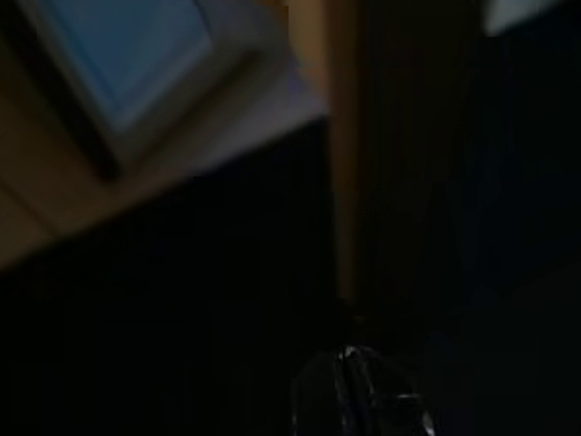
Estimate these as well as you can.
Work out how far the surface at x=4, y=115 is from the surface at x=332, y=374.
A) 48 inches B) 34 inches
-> B
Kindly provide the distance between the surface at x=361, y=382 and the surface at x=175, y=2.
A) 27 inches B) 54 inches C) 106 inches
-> A
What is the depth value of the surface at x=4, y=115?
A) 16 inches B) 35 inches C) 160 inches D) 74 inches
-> B
